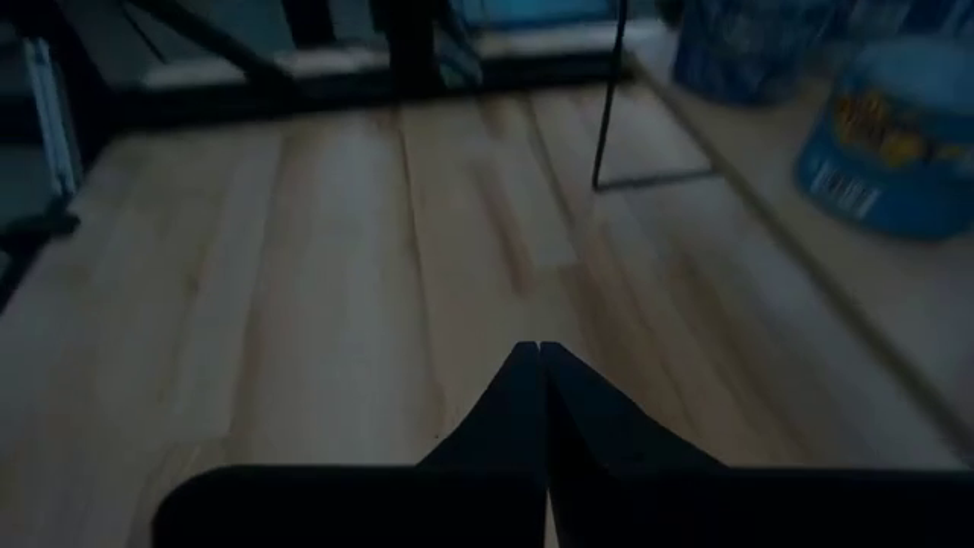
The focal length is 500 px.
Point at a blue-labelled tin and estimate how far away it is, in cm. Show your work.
Position in the image: (884, 168)
Endpoints: (884, 43), (884, 230)
Size in pixels = 230 - 43 = 187 px
True size ≈ 8.7 cm
Depth = focal length · true size / size in pixels = 500 · 8.7 / 187 = 23.3 cm
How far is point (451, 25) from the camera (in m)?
0.64
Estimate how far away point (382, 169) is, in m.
0.53
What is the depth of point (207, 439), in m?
0.32
